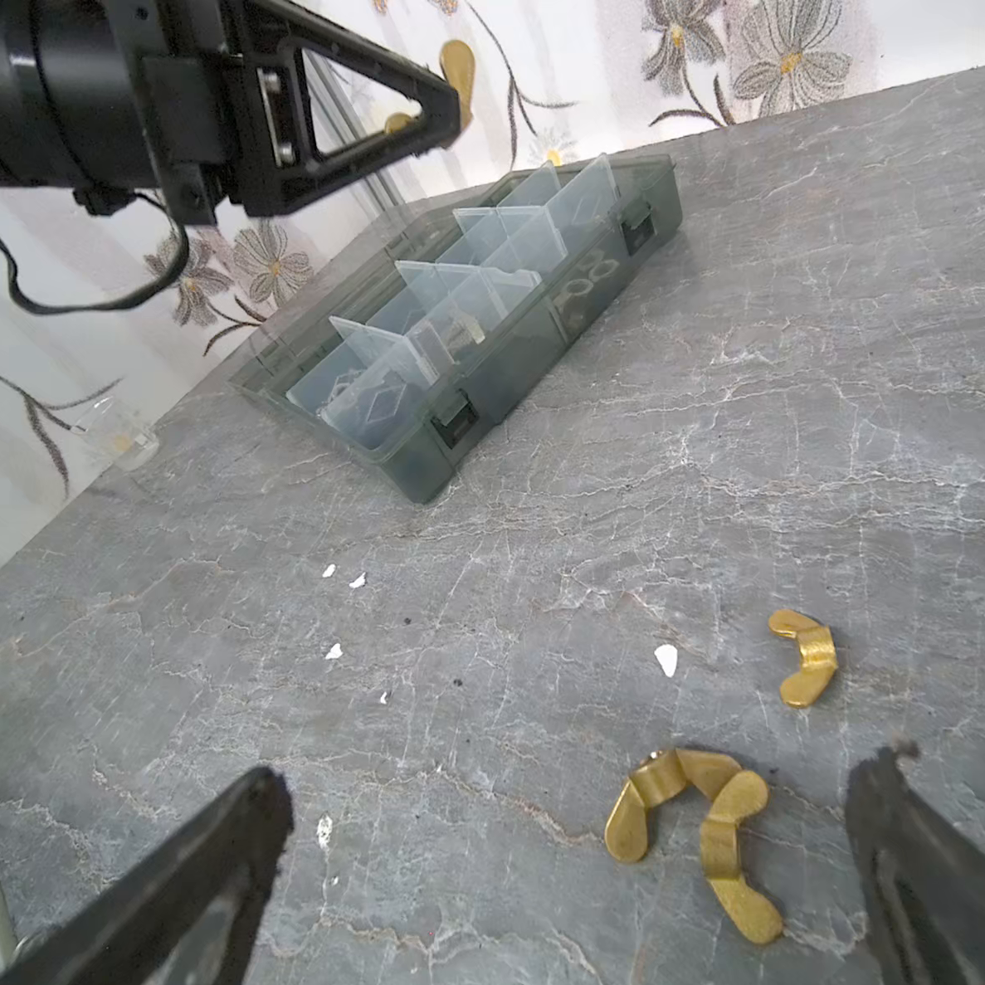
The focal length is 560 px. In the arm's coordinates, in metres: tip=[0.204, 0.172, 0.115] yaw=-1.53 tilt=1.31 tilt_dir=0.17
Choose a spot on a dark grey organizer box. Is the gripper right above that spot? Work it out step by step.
Dark grey organizer box: pixel (520, 380)
Spot straight below the gripper: (707, 937)
Gap right in the image: about -0.067 m
Gap up in the image: about 0.278 m
Image right, in the arm's axes = (cos(yaw), sin(yaw)) = (cos(-1.53), sin(-1.53)) = (0.041, -0.999)
Image up, in the arm's axes = (-sin(yaw), cos(yaw)) = (0.999, 0.041)
Move = gap right * image right + gap up * image up = -0.067 * (0.041, -0.999) + 0.278 * (0.999, 0.041) = (0.275, 0.078) m
New position = tip + move = (0.204, 0.172) + (0.275, 0.078) = (0.479, 0.250) m
Distance to move = sqrt(0.275^2 + 0.078^2) = 0.286 m
Lined up (within 0.02 m)? 0.286 >= 0.02, so no
